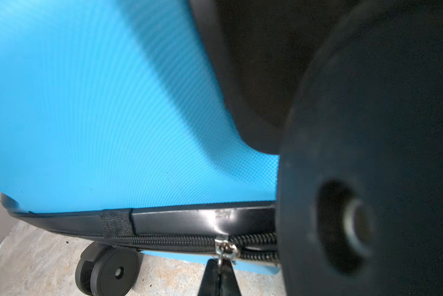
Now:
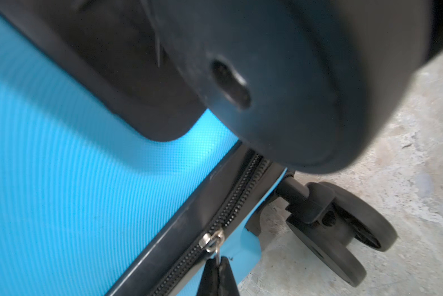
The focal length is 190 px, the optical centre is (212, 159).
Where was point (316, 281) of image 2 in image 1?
out of view
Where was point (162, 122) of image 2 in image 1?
moved
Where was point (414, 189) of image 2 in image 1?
out of view
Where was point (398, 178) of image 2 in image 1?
out of view
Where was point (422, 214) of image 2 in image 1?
out of view
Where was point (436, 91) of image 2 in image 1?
out of view
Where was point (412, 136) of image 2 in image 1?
out of view
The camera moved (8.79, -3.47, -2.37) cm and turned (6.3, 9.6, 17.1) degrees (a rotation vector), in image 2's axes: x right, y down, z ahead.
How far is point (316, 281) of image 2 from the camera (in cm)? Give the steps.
In image 1: out of view, so can't triangulate
Estimated depth ≈ 15.9 cm
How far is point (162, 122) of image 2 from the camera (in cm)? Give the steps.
In image 1: it moved, so can't triangulate
Estimated depth ≈ 6.5 cm
